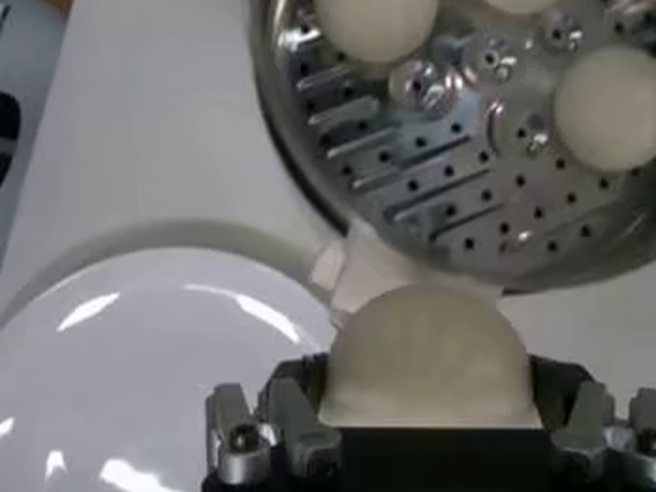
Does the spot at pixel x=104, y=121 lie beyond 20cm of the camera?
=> yep
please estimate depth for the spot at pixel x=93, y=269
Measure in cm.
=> Roughly 47.6cm from the viewpoint.
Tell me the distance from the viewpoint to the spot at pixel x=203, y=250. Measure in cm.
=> 48.0cm.
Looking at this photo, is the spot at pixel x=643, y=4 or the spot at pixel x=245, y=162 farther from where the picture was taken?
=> The farther one is the spot at pixel x=245, y=162.
